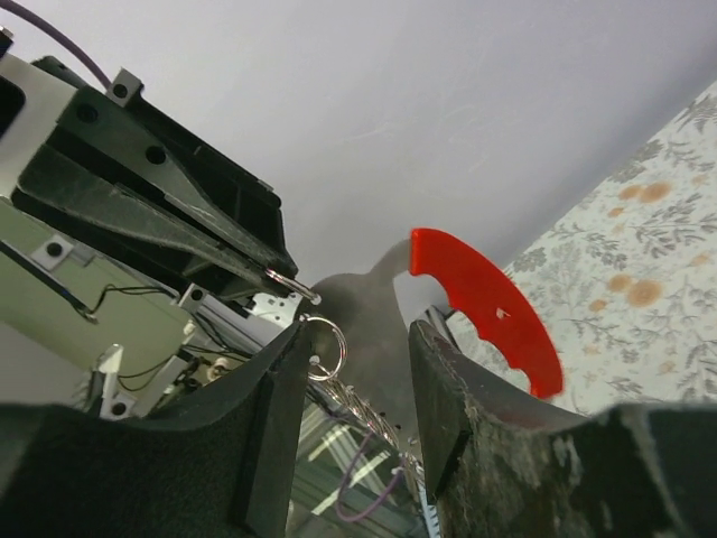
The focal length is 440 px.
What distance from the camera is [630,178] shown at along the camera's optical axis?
66.3cm

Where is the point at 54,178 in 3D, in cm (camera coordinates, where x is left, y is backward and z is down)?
(12.6, -17.8, -3.9)

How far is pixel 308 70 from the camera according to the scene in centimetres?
68.3

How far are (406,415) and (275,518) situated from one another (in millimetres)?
94

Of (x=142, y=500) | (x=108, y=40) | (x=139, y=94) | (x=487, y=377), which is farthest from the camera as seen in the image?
(x=108, y=40)

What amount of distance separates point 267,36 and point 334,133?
0.572 ft

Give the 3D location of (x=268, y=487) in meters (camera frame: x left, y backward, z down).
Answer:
(0.018, -0.082, 0.040)

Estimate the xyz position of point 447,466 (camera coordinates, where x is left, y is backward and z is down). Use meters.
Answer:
(-0.016, -0.083, 0.037)

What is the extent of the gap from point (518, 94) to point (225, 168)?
2.105 feet

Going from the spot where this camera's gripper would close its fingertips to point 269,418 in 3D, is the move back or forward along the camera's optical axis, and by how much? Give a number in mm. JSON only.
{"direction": "back", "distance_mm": 67}

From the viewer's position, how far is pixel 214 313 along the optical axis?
2.656 feet

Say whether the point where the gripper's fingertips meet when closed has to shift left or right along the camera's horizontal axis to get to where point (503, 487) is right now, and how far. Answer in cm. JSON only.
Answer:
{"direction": "right", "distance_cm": 1.9}

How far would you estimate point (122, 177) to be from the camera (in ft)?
0.61

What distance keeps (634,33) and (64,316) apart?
8.863ft

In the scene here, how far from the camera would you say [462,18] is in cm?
66.7

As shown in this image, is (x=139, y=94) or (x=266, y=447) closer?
(x=266, y=447)

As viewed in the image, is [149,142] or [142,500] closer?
[142,500]

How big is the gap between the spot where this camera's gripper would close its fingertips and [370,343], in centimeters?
2.2

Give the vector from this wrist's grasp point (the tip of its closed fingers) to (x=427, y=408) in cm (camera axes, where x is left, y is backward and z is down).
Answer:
(-1.7, 4.2, 1.4)

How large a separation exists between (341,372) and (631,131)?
80.2 cm

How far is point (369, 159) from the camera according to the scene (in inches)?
29.25

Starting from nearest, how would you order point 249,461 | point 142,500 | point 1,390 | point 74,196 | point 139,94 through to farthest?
point 142,500, point 249,461, point 74,196, point 139,94, point 1,390

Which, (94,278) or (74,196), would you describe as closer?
(74,196)

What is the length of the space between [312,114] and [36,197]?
1.905 feet

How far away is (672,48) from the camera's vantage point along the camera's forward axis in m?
0.70

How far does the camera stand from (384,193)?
768mm

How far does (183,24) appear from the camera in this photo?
0.65 metres
